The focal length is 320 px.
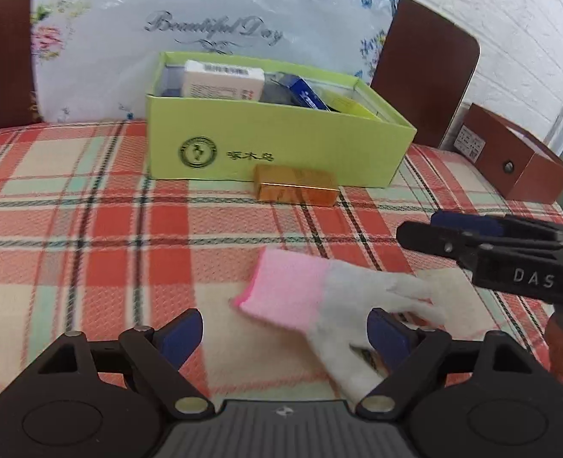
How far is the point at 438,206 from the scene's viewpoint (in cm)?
39.6

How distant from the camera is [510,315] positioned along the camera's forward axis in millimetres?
281

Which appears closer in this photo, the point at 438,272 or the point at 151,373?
the point at 151,373

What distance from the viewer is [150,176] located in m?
0.287

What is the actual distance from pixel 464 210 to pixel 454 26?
1.025 ft

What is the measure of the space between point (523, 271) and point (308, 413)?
122mm

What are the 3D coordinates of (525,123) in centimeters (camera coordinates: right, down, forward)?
(63.7, -28.1, 61.5)

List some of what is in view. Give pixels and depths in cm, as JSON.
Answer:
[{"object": "green box", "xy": [280, 147], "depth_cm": 30.1}, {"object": "plaid desk", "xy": [75, 211], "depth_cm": 23.8}]

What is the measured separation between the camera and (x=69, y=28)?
263 mm

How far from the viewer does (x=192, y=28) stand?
0.324 m

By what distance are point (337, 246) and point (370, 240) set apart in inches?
1.63

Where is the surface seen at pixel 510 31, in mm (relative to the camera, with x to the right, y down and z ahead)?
(465, -405, 423)

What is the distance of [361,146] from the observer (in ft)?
1.057

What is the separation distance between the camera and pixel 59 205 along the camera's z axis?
0.777 ft

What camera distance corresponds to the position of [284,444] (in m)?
0.048

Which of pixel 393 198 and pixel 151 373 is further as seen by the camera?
pixel 393 198

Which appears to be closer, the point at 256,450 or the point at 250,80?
the point at 256,450

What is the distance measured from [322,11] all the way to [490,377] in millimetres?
433
